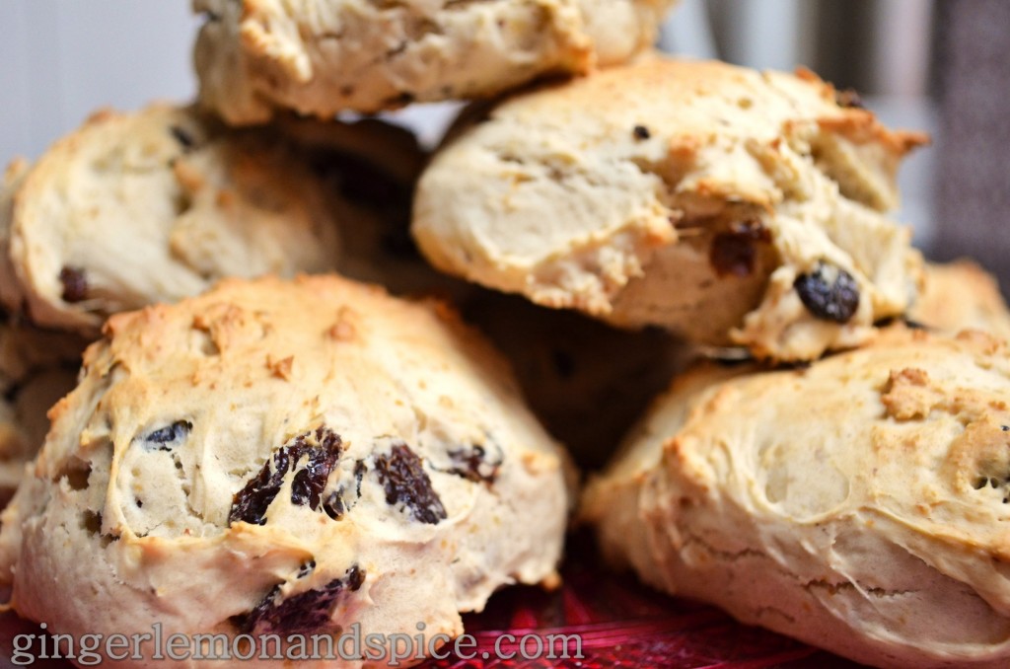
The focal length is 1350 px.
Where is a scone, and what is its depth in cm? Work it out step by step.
Position in the image: (680, 203)
Edge pixels: (421, 179), (906, 232)
Span in the image = sqrt((906 - 421)^2 + (232 - 179)^2) = 488 px
Actual span ≈ 7.0 cm
Distance from the camera = focal length * actual span / span in the image = 1350 * 7.0 / 488 = 19.4 cm
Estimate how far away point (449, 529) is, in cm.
17.6
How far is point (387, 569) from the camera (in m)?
0.167
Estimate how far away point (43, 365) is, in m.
0.220
